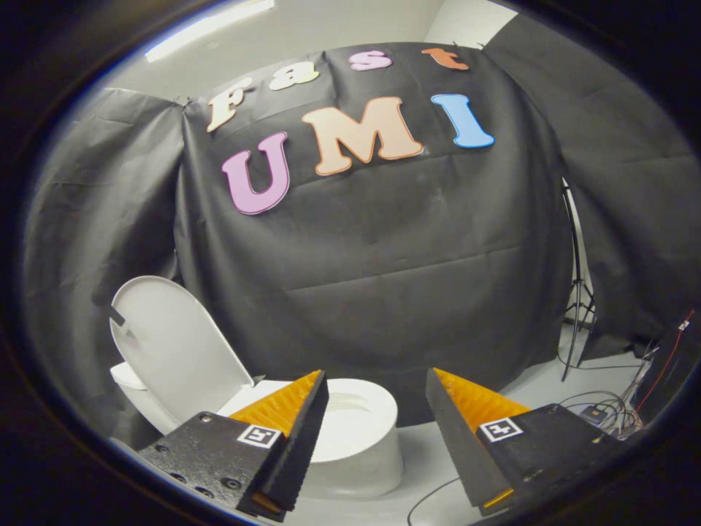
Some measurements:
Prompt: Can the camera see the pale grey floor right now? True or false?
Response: True

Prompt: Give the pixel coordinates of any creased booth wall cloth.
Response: (380, 256)

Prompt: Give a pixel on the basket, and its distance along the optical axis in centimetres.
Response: Not in view

